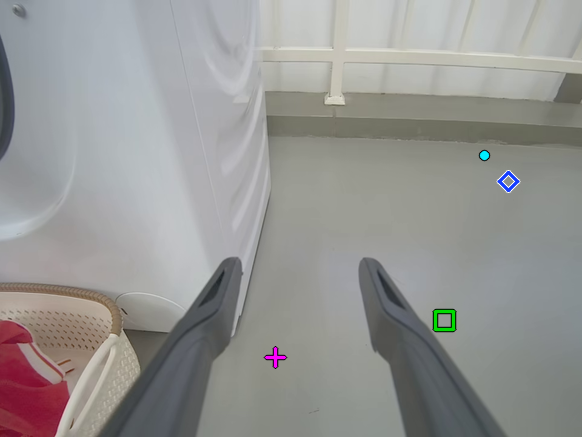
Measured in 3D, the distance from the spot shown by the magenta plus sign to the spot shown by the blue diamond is 825 mm.
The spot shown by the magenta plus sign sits 464 mm from the camera.
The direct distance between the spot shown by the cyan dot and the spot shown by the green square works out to 698 mm.
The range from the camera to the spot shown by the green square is 513 mm.
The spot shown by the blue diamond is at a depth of 856 mm.
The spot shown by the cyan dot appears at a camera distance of 976 mm.
